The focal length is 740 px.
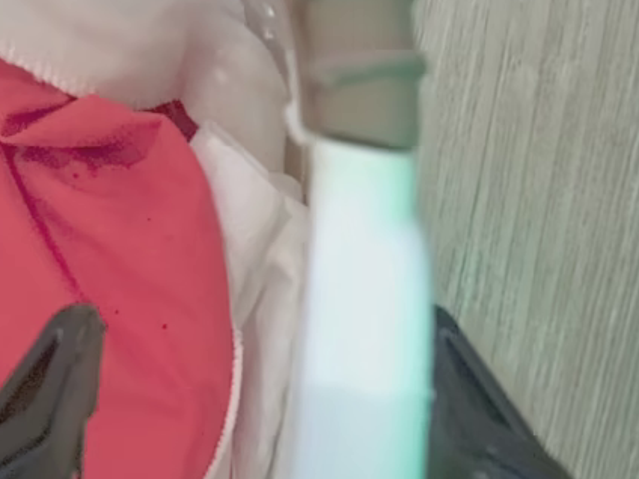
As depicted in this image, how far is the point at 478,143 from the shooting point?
214 millimetres

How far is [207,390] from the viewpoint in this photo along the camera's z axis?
0.543 feet

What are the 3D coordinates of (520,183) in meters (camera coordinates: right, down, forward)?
(0.055, -0.016, 0.214)

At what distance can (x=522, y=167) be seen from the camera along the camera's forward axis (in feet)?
0.700

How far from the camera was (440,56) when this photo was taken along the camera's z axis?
21.3 centimetres

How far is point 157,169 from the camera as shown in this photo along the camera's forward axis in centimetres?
16.5

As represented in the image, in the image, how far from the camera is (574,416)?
22.1 centimetres

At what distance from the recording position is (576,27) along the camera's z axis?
20.8 centimetres

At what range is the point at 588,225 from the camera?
8.39 inches

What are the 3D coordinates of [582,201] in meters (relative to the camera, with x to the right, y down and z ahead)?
(0.071, -0.011, 0.213)

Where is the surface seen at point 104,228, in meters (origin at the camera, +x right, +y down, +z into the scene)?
(-0.049, -0.003, 0.166)

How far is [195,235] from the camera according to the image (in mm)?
162
